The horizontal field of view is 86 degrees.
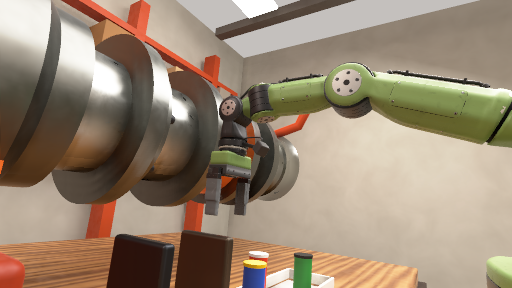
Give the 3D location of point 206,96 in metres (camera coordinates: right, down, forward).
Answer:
(-0.200, -0.192, 1.114)

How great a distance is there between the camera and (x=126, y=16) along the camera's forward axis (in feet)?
9.067

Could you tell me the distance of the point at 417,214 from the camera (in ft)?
9.352

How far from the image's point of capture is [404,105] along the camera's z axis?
1.464 ft

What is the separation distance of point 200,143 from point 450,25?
3367mm

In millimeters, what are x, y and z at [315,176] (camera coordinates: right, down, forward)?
(754, 412, 3500)

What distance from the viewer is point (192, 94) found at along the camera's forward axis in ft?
3.805

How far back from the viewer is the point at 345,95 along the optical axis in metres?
0.490

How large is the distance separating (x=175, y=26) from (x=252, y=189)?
103.85 inches

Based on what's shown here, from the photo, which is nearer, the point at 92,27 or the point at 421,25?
the point at 92,27

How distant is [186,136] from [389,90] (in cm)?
76.0

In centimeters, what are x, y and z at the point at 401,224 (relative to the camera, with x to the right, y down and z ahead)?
(153.0, 84.7, 290.5)

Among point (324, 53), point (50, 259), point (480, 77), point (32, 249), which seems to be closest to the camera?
point (50, 259)

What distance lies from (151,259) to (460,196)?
314.5cm

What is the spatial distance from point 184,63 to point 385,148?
2.460 meters

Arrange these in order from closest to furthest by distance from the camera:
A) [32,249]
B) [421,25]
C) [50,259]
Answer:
1. [50,259]
2. [32,249]
3. [421,25]

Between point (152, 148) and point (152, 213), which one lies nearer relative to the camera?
point (152, 148)

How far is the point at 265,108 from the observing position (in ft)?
1.909

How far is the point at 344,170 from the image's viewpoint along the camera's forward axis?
3.329 m

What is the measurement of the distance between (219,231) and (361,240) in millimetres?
1863

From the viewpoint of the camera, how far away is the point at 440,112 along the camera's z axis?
0.420 m

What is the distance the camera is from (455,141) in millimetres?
2815
